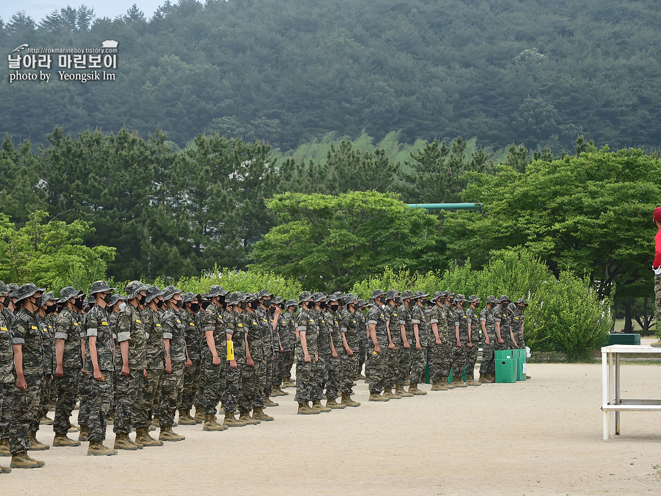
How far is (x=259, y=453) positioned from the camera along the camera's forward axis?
1211 cm

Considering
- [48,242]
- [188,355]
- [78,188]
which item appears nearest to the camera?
[188,355]

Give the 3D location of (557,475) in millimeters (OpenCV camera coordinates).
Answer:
(2518, 2518, 10214)

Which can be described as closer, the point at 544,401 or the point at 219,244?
the point at 544,401

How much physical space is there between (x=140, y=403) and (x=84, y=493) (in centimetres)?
312

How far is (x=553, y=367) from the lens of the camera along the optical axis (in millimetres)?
32388

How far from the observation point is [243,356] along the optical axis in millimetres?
14998

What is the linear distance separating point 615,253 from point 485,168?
2069cm

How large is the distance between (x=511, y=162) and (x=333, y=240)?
19418 millimetres

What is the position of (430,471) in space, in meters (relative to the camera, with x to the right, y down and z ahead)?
(1.15, 2.58, 10.58)

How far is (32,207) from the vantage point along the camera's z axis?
52.6 m

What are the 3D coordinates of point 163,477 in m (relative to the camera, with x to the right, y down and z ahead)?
(-1.85, 2.55, 10.15)

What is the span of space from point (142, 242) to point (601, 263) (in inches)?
1059

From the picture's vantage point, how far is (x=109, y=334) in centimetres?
1220

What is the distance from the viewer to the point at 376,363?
19.5m

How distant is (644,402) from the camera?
13.3 metres

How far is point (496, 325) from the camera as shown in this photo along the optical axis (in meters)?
24.5

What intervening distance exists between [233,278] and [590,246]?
17.1 m

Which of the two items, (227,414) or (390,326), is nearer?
(227,414)

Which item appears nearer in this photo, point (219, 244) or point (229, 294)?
point (229, 294)

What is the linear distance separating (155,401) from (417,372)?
8.92 m

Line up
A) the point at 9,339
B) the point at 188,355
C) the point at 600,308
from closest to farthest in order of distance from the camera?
1. the point at 9,339
2. the point at 188,355
3. the point at 600,308

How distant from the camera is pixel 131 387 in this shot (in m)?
12.1
